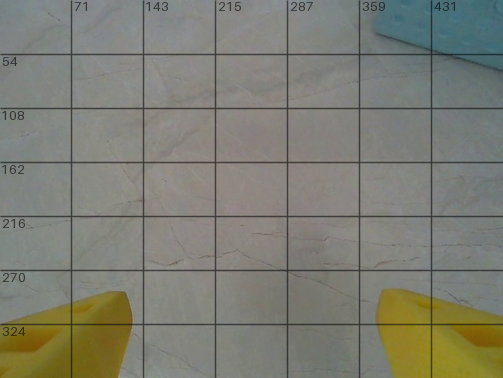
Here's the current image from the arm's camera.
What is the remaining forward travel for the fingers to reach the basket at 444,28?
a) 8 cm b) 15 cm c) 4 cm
b) 15 cm
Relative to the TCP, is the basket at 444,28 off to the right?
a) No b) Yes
b) Yes
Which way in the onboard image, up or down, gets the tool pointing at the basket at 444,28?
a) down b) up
b) up
